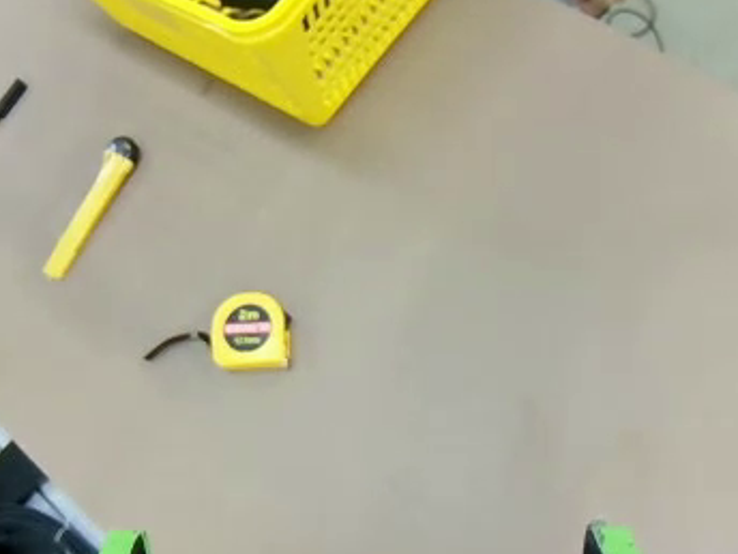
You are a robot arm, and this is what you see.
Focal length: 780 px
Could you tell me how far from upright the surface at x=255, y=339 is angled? About 88 deg.
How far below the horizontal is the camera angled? About 67 deg.
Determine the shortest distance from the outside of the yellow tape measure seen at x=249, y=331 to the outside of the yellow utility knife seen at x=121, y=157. About 13 cm.
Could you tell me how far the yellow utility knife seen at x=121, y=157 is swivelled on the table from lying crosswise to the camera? About 60 deg.
